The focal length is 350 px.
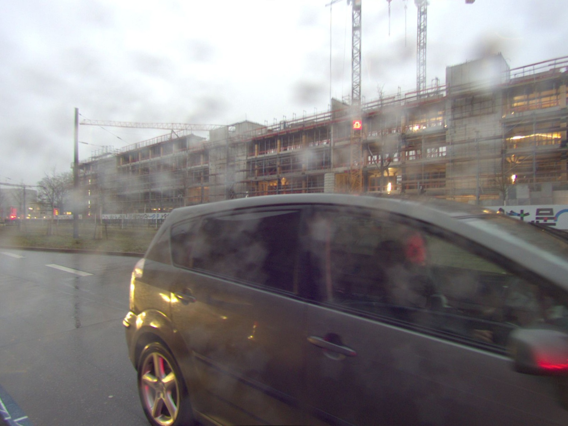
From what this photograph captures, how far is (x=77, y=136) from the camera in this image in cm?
2674

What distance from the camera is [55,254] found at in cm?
1388

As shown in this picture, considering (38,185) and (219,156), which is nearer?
(38,185)

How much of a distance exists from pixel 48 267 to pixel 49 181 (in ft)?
78.4

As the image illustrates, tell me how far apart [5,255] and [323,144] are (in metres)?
48.7

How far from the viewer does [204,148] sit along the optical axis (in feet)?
234

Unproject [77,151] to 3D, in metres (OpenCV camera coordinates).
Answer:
(-15.90, -4.63, 26.72)

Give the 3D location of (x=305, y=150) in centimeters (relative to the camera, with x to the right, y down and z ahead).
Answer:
(344, -967, 5673)

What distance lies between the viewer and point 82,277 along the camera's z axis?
849cm

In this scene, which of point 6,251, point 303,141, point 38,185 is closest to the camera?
point 6,251

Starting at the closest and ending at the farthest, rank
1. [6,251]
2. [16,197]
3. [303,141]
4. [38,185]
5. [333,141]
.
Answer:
[6,251], [38,185], [16,197], [333,141], [303,141]

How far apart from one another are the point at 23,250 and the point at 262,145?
53.4 meters

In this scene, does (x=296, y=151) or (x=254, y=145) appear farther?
(x=254, y=145)

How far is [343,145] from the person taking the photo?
52.3 m

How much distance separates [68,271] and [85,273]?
538 millimetres

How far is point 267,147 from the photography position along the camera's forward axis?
69061 mm

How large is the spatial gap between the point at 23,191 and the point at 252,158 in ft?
119

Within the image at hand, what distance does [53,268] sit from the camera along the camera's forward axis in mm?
9972

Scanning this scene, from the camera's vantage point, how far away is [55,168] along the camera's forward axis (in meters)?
29.7

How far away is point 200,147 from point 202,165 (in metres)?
4.05

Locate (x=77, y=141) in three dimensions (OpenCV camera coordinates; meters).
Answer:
(-15.90, -5.37, 26.71)

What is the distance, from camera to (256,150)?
64.0 meters

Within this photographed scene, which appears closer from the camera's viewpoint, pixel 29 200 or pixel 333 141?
pixel 29 200
